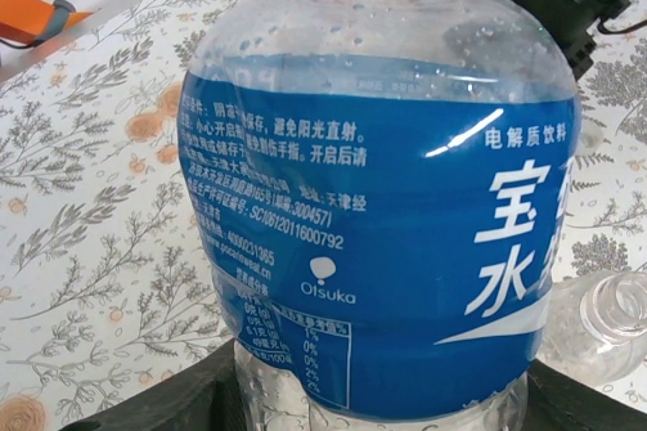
> Is the blue label narrow enough to fit between fingers that open to 3 centimeters?
A. No
B. Yes
A.
> For moving the blue label to the bottle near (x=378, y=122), state the direction in the image: up or down.
A. down
B. up
B.
